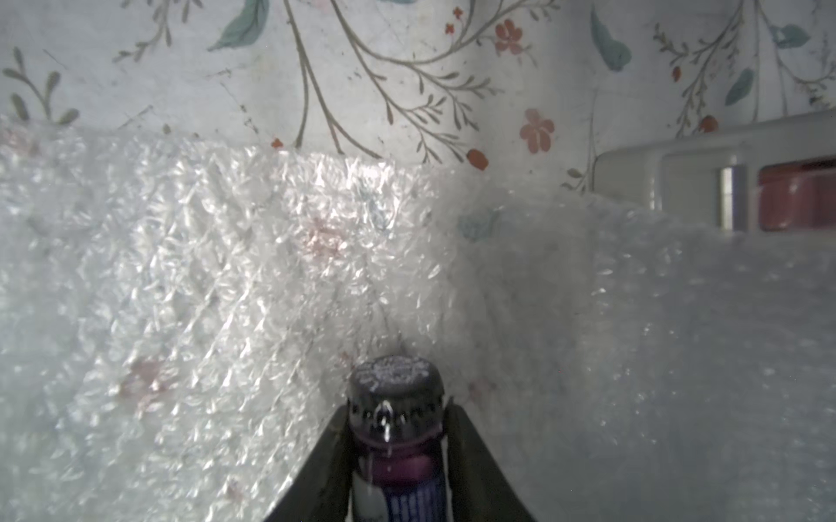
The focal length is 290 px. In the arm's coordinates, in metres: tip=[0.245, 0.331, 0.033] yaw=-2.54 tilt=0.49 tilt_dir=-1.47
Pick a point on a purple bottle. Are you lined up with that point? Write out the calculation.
Purple bottle: pixel (396, 388)
Where the gripper would land: (407, 423)
Error right in the picture ≈ -0.006 m
Error up in the picture ≈ 0.019 m
Picture right, in the arm's axes = (cos(yaw), sin(yaw)) = (cos(-2.54), sin(-2.54)) = (-0.824, -0.566)
Picture up, in the arm's axes = (-sin(yaw), cos(yaw)) = (0.566, -0.824)
Move = error right * picture right + error up * picture up = -0.006 * (-0.824, -0.566) + 0.019 * (0.566, -0.824) = (0.016, -0.012) m
Target = tip + move = (0.245, 0.331) + (0.016, -0.012) = (0.261, 0.319) m
Distance to move = sqrt(0.016^2 + (-0.012)^2) = 0.02000 m
Lined up (within 0.02 m)? 0.02000 >= 0.02, so no
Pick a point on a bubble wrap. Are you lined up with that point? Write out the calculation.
Bubble wrap: pixel (210, 272)
Where the gripper would land: (407, 423)
Error right in the picture ≈ -0.062 m
Error up in the picture ≈ 0.045 m
Picture right, in the arm's axes = (cos(yaw), sin(yaw)) = (cos(-2.54), sin(-2.54)) = (-0.824, -0.566)
Picture up, in the arm's axes = (-sin(yaw), cos(yaw)) = (0.566, -0.824)
Move = error right * picture right + error up * picture up = -0.062 * (-0.824, -0.566) + 0.045 * (0.566, -0.824) = (0.077, -0.002) m
Target = tip + move = (0.245, 0.331) + (0.077, -0.002) = (0.322, 0.329) m
Distance to move = sqrt(0.077^2 + (-0.002)^2) = 0.077 m
Lined up (within 0.02 m)? 0.077 >= 0.02, so no
